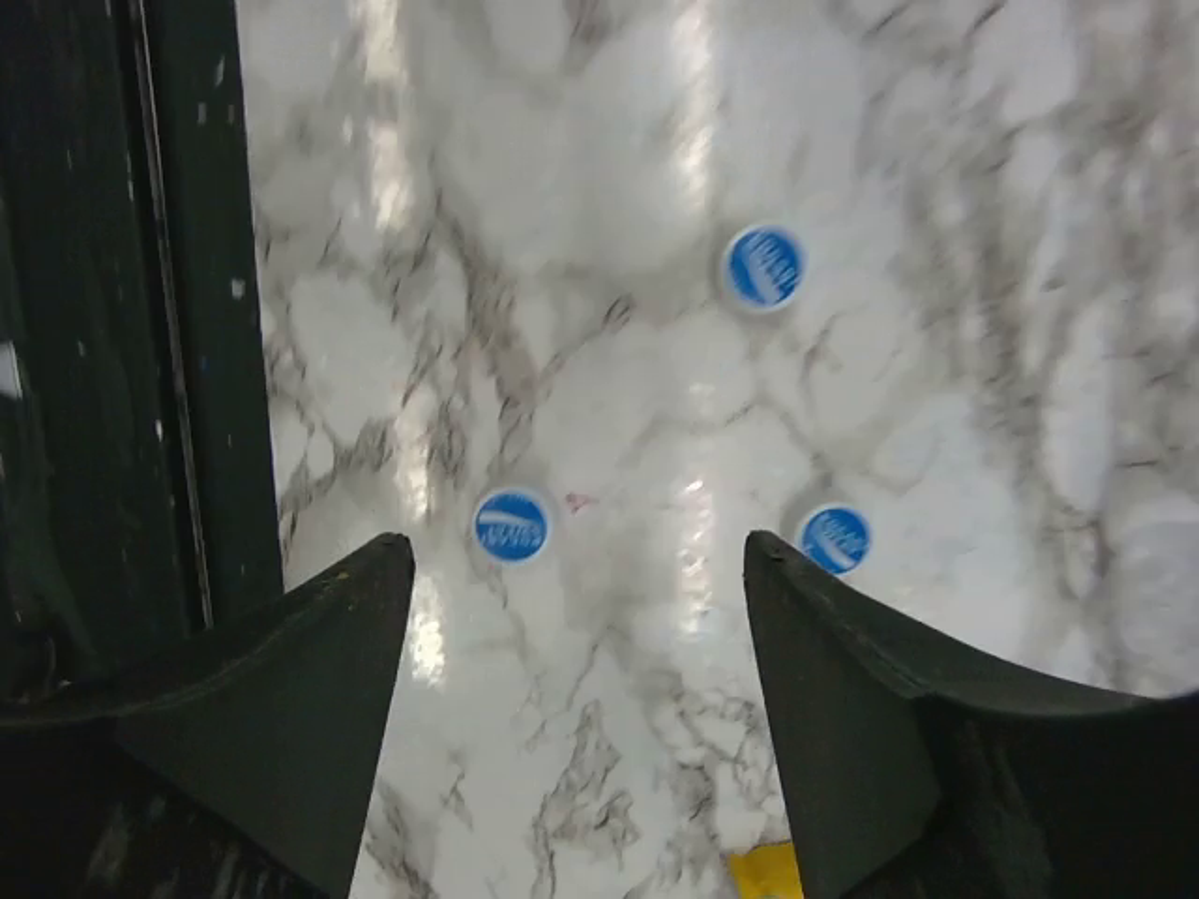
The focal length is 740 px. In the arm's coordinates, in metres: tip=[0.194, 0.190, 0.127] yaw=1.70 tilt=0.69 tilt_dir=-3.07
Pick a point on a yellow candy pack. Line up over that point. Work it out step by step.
Yellow candy pack: at (769, 871)
Spot straight below the gripper: (572, 449)
Gap right in the picture ≈ 0.073 m
Gap up in the picture ≈ -0.168 m
Picture right, in the arm's axes = (cos(yaw), sin(yaw)) = (cos(1.70), sin(1.70)) = (-0.129, 0.992)
Picture up, in the arm's axes = (-sin(yaw), cos(yaw)) = (-0.992, -0.129)
Move = gap right * picture right + gap up * picture up = 0.073 * (-0.129, 0.992) + (-0.168) * (-0.992, -0.129) = (0.157, 0.094) m
Target = tip + move = (0.194, 0.190) + (0.157, 0.094) = (0.351, 0.284) m
Length of the move = sqrt(0.157^2 + 0.094^2) = 0.183 m
Already lined up (within 0.02 m)? 0.183 >= 0.02, so no
